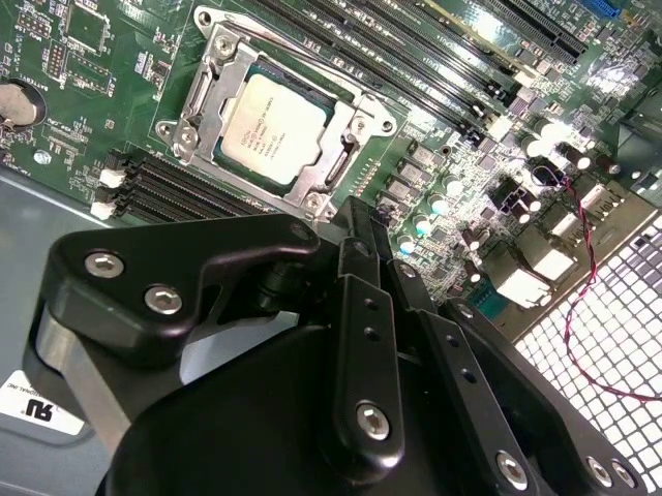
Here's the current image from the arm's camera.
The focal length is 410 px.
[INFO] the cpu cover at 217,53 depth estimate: 18 cm
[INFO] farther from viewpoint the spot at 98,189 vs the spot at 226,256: the spot at 98,189
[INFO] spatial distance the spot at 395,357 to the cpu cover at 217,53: 16 cm
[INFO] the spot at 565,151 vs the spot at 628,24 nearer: the spot at 628,24
